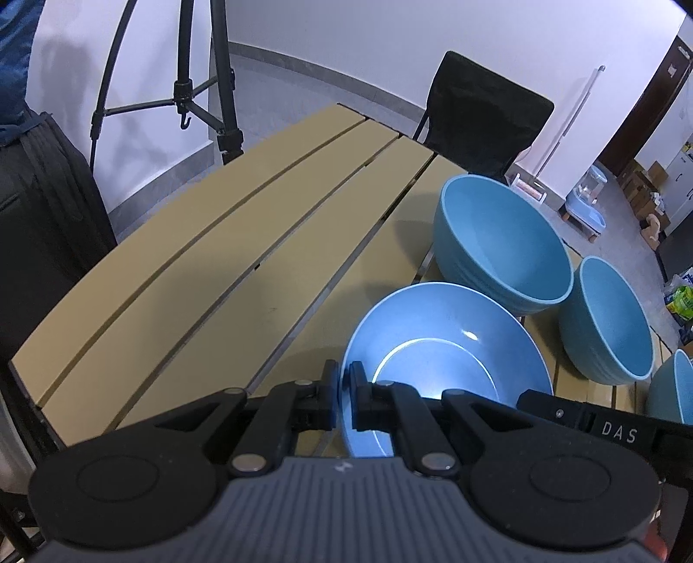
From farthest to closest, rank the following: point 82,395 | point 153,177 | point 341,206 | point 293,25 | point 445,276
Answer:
point 293,25, point 153,177, point 341,206, point 445,276, point 82,395

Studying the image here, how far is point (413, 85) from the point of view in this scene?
1466mm

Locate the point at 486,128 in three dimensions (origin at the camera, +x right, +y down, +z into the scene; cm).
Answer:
(38.2, -43.9, 75.2)

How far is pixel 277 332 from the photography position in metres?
0.231

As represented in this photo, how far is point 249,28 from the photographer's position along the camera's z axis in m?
1.549

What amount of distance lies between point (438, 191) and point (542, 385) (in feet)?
0.912

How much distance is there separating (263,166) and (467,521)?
13.89 inches

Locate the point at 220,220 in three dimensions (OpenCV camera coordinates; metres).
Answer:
(-0.116, -0.063, 0.279)

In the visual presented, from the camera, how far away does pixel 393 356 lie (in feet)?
0.622

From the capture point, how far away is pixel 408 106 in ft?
5.174

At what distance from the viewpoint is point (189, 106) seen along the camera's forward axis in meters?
0.461

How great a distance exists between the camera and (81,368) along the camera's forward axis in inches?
6.77

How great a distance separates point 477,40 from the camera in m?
1.108

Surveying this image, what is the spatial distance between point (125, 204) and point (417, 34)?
59.58 inches

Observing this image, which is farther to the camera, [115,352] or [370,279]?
[370,279]

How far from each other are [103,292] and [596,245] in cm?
210.0

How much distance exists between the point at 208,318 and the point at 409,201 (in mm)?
248

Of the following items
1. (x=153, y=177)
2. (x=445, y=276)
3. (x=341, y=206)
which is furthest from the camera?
(x=153, y=177)

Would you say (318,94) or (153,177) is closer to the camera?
(153,177)

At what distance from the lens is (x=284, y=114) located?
4.431 ft

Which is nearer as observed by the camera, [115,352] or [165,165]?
[115,352]

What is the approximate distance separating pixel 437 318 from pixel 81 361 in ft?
0.840

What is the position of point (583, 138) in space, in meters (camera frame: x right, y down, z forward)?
(1.156, -0.737, 1.147)
